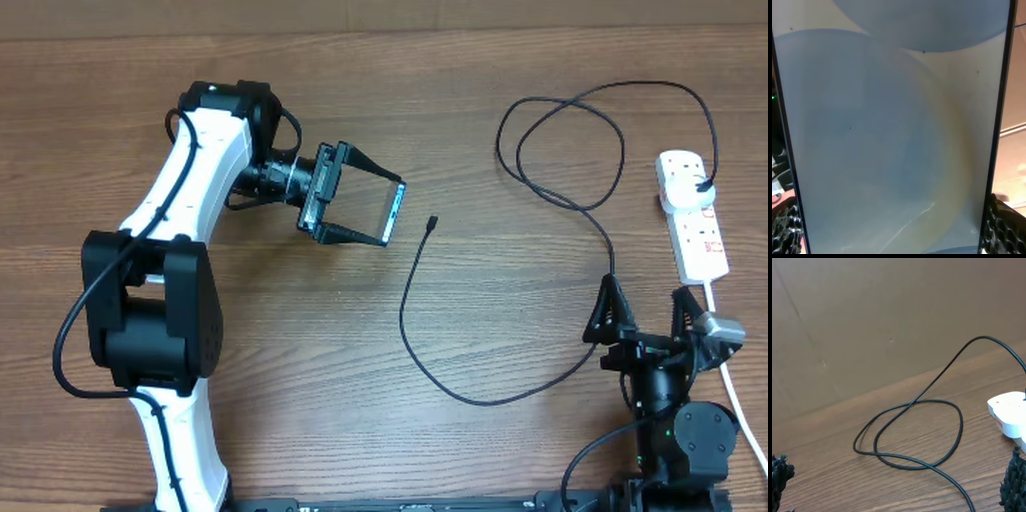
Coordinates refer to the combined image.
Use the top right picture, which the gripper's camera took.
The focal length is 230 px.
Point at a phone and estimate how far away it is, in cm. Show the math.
Location: (890, 127)
Edge pixels: (784, 127), (1000, 127)
Apparent span = 1000 − 784 = 216 px
Actual span ≈ 7.5 cm
Depth = focal length × actual span ÷ apparent span = 230 × 7.5 ÷ 216 = 8.0 cm
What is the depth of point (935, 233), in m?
0.092
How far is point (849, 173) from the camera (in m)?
0.083
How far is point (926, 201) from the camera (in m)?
0.088
